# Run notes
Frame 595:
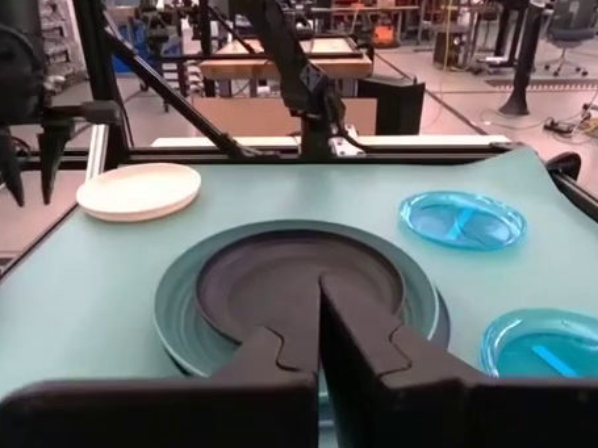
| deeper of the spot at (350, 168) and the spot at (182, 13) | The spot at (182, 13). |
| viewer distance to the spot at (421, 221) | 57.7 centimeters. |
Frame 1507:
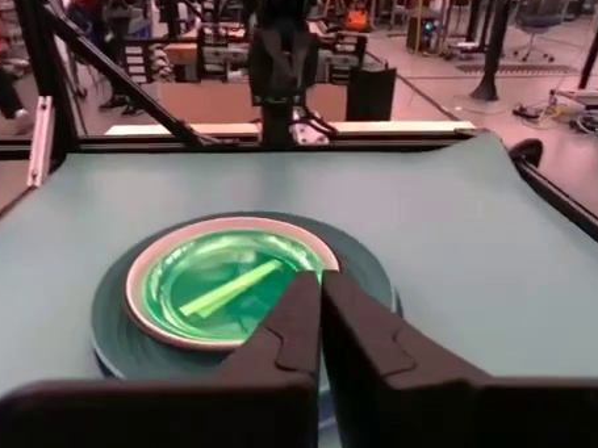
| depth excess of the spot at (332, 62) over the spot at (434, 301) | 7.4 centimeters. |
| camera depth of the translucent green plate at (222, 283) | 37.9 centimeters. |
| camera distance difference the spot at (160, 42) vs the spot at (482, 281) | 155.1 centimeters. |
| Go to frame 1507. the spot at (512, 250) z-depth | 48.4 centimeters. |
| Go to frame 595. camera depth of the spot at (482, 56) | 471.7 centimeters. |
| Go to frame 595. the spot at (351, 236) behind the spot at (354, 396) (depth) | 39.0 centimeters. |
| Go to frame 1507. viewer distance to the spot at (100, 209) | 54.8 centimeters. |
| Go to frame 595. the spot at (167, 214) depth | 59.5 centimeters. |
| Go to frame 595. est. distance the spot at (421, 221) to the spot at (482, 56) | 486.3 centimeters. |
